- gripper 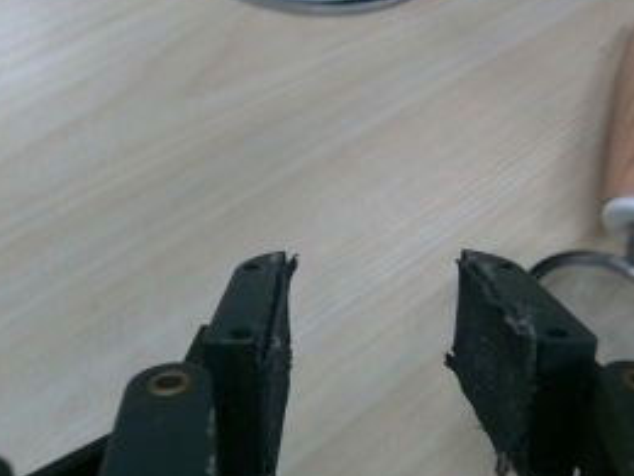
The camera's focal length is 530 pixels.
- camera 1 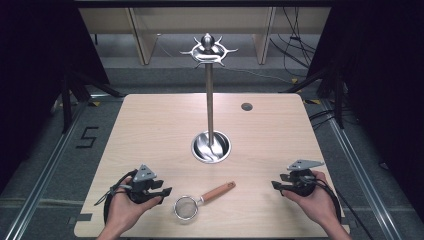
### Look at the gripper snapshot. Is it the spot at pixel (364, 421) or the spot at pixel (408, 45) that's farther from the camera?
The spot at pixel (408, 45).

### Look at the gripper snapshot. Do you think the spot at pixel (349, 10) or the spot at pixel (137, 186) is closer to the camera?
The spot at pixel (137, 186).

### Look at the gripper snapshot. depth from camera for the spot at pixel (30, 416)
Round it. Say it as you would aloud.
Fifteen centimetres.

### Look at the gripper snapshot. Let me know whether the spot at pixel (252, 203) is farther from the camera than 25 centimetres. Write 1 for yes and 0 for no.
0

